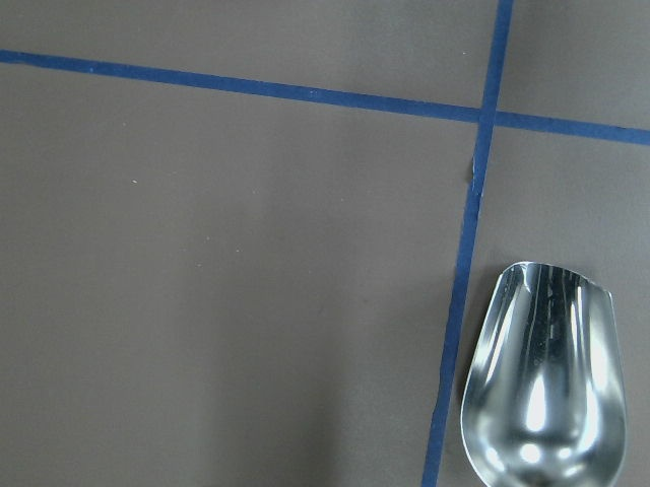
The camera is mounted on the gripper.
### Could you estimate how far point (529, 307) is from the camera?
approximately 306 mm

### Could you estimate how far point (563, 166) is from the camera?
approximately 316 mm

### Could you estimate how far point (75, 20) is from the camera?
approximately 346 mm

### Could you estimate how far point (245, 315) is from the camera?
approximately 333 mm

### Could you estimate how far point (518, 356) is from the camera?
approximately 304 mm

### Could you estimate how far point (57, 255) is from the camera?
approximately 345 mm

